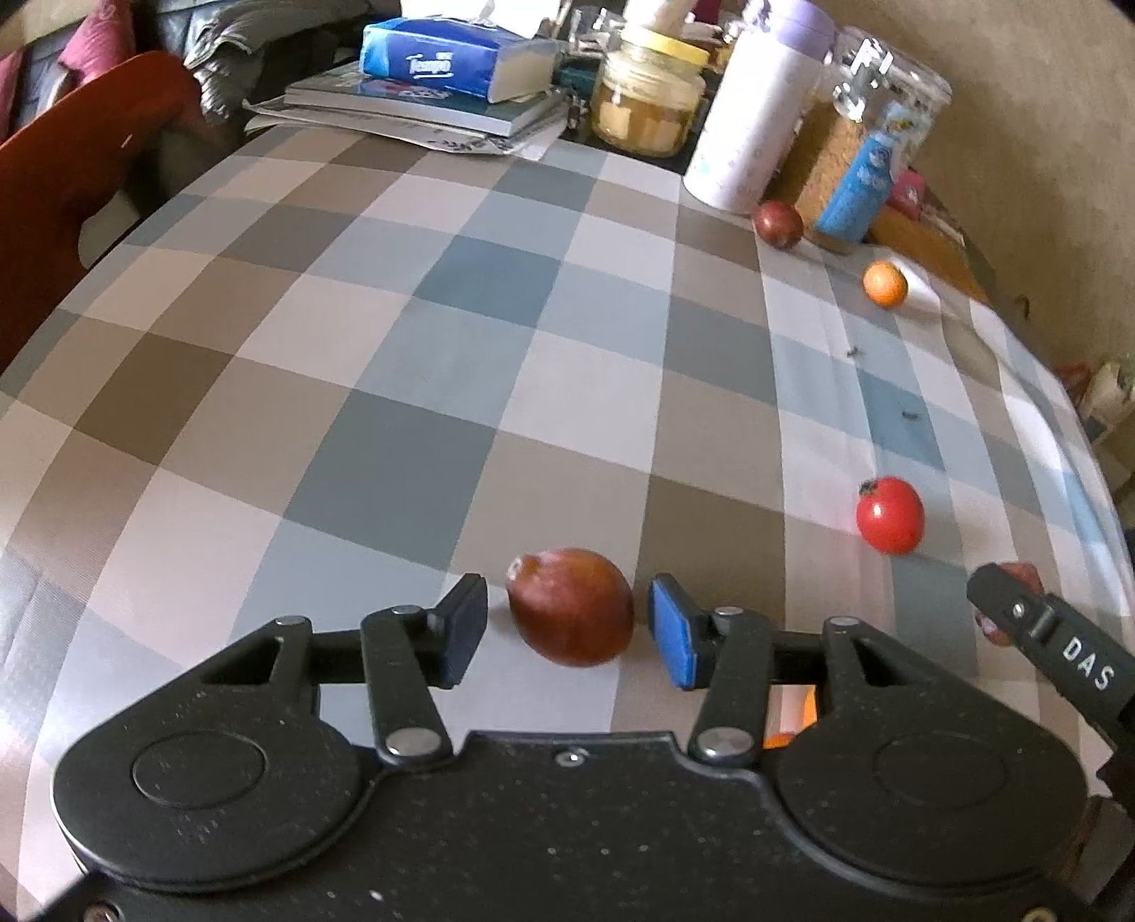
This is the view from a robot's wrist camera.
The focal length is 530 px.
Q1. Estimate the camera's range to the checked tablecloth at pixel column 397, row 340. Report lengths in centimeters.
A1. 23 cm.

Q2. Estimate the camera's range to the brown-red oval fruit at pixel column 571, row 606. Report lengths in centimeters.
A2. 14 cm.

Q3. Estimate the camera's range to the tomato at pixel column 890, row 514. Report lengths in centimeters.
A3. 20 cm.

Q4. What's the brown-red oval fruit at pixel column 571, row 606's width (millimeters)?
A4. 35 mm.

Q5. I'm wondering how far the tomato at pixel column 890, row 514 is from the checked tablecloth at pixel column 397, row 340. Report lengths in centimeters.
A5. 23 cm.

